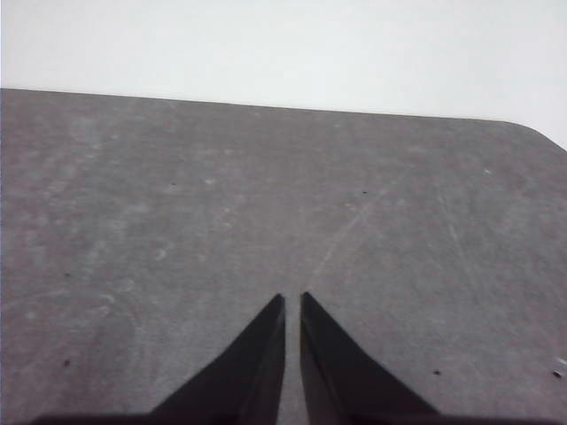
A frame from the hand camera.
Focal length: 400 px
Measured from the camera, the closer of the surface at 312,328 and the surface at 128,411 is the surface at 312,328.
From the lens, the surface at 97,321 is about 11.4in away.
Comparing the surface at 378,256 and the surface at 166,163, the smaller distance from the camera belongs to the surface at 378,256.
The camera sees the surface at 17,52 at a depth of 25.0in.
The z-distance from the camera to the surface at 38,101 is 24.3in.
